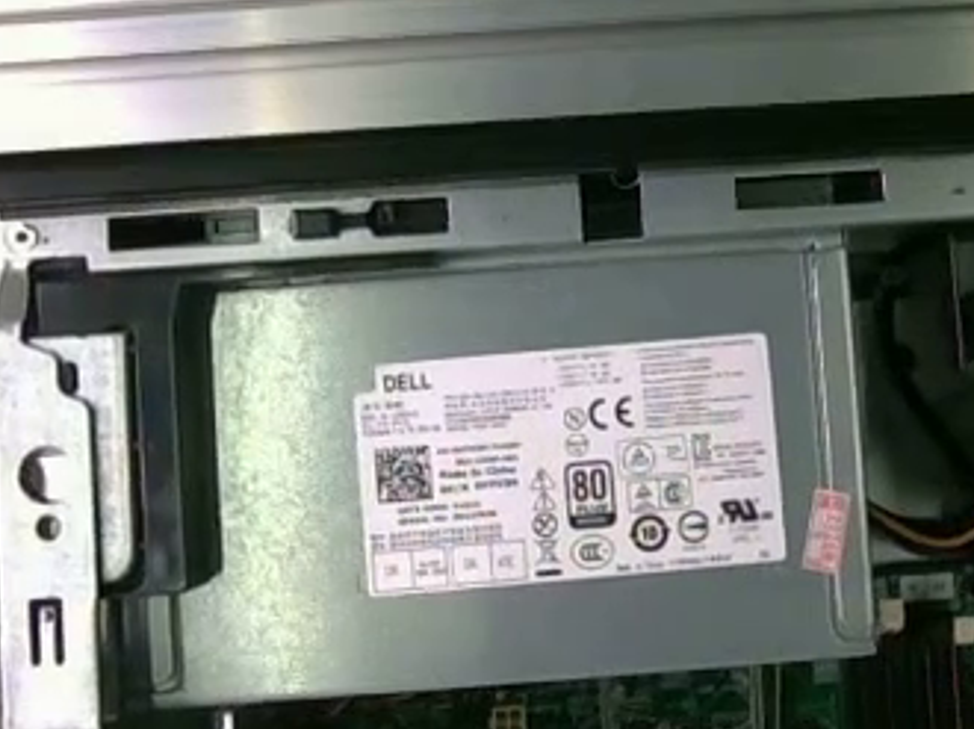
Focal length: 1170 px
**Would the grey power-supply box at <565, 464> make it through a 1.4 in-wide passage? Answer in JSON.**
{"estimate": false}

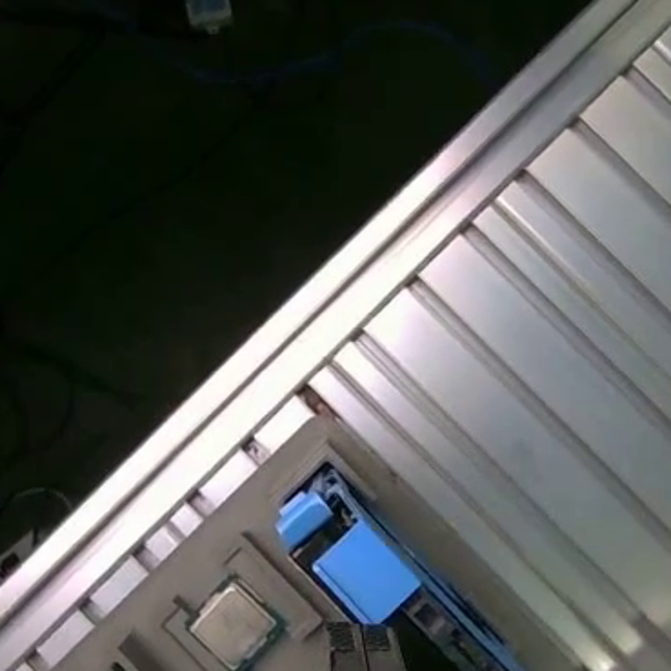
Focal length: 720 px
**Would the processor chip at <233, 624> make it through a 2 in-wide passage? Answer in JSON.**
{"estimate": true}

